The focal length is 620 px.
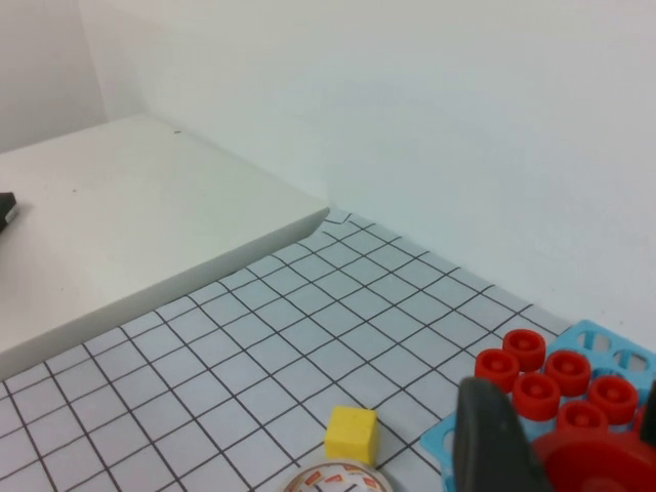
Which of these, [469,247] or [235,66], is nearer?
[469,247]

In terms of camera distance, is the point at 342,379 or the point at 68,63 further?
the point at 68,63

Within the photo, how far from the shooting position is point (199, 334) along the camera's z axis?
620 millimetres

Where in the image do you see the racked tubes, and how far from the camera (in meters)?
[538,394], 0.398 meters

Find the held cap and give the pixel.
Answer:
[600,462]

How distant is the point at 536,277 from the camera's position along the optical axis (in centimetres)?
58.3

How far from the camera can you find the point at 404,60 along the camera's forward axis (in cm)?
59.2

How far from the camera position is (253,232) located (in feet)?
2.57

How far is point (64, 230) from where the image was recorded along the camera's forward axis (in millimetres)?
805

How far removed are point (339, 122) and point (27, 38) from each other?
0.74 metres

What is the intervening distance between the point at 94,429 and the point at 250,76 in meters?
0.50

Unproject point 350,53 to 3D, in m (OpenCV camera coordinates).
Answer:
(0.031, -0.210, 0.650)

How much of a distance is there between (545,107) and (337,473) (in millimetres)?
325

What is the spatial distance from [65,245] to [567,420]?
0.62 metres

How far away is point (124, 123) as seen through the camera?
44.00 inches

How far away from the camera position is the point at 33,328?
637 mm

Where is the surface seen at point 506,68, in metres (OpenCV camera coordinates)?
(0.151, -0.152, 0.506)

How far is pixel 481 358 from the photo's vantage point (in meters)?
0.42

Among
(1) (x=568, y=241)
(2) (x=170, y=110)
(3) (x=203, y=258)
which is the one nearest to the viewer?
(1) (x=568, y=241)

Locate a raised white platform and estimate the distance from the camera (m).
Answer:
(124, 227), 0.805 m
